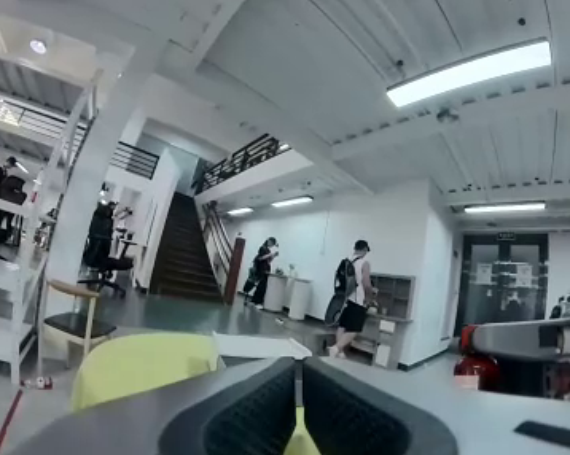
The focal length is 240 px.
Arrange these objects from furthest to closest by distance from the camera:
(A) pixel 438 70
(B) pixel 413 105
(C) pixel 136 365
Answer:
(B) pixel 413 105
(A) pixel 438 70
(C) pixel 136 365

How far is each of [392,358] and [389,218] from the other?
2.071m

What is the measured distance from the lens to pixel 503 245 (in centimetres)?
398.0

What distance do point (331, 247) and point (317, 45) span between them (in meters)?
3.165

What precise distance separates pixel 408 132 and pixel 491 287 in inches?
161.78

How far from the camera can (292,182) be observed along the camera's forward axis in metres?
4.415

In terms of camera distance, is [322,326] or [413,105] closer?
[413,105]

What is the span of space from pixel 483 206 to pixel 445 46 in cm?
248.1

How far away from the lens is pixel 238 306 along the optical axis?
4088mm

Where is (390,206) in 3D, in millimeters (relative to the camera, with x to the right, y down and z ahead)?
(1674, -355, 3614)

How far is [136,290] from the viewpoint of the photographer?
329.2 centimetres

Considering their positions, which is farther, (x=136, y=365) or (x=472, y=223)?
(x=472, y=223)

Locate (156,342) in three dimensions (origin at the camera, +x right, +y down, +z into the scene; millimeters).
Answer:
(-394, 347, 641)

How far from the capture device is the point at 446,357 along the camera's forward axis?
11.259ft

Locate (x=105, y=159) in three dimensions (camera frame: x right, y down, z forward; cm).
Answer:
(-140.8, -54.7, 163.9)

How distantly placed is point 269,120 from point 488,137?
247.0 centimetres

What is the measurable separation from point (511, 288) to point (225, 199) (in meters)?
6.522

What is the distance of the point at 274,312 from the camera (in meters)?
4.247

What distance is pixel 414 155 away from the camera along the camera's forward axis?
287.8cm

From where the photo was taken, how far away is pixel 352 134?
282.5 cm

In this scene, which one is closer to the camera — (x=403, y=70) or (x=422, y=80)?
(x=422, y=80)

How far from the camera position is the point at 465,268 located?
4475mm

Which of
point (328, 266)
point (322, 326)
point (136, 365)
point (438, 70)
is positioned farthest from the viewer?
point (328, 266)
